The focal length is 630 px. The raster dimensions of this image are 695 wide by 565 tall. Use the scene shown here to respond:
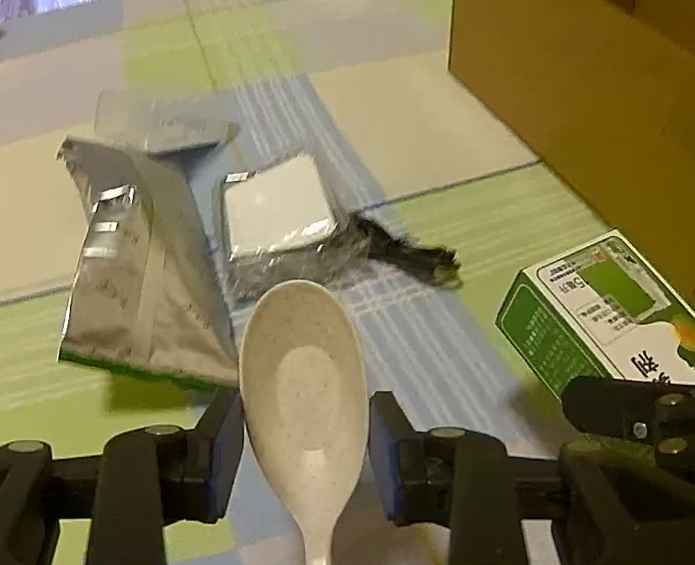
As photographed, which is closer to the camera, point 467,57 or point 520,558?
point 520,558

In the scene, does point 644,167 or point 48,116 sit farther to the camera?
point 48,116

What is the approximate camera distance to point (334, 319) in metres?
0.161

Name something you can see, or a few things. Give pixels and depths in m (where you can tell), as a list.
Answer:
- open cardboard box (660, 119): 0.294 m
- speckled white spoon (304, 381): 0.160 m
- silver foil pouch (134, 271): 0.273 m
- coiled black cable (403, 254)
- clear plastic packet (163, 124)

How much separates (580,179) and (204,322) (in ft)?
0.817

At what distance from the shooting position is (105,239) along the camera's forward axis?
0.894 feet

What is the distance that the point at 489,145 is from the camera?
0.427 meters

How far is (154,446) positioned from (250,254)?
0.222 metres

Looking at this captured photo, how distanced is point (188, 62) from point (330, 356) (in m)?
0.428

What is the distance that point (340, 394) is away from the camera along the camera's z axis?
0.515 ft

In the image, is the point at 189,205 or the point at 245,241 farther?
the point at 189,205

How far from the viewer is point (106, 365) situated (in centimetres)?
25.0

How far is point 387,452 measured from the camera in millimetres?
118

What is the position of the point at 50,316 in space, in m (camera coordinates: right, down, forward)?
(-0.160, 0.019, 0.313)

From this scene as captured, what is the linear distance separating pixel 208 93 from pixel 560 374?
369 mm

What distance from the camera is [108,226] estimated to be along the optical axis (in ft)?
0.908

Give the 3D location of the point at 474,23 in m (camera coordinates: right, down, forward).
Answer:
(0.097, -0.191, 0.433)

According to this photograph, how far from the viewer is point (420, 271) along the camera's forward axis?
0.342 metres
